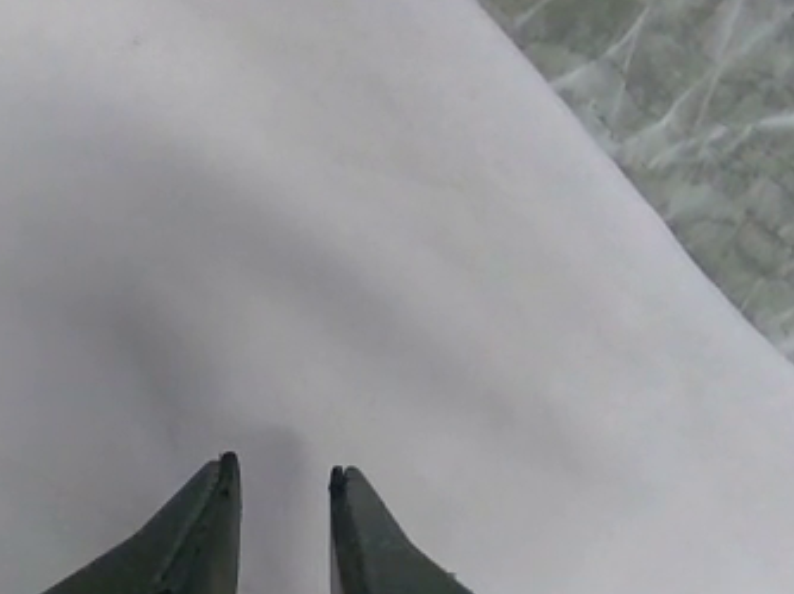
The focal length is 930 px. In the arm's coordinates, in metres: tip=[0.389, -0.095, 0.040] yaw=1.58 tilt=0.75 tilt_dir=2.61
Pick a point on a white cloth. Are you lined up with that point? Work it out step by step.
White cloth: at (51, 153)
Spot straight below the gripper: (224, 434)
Gap right in the picture ~ -0.030 m
Gap up in the picture ~ 0.051 m
Picture right, in the arm's axes = (cos(yaw), sin(yaw)) = (cos(1.58), sin(1.58)) = (-0.009, 1.000)
Picture up, in the arm's axes = (-sin(yaw), cos(yaw)) = (-1.000, -0.009)
Move = gap right * picture right + gap up * picture up = -0.030 * (-0.009, 1.000) + 0.051 * (-1.000, -0.009) = (-0.051, -0.030) m
New position = tip + move = (0.389, -0.095) + (-0.051, -0.030) = (0.338, -0.125) m
Length of the move = sqrt((-0.051)**2 + (-0.030)**2) = 0.059 m
Lined up (within 0.02 m)? 0.059 >= 0.02, so no
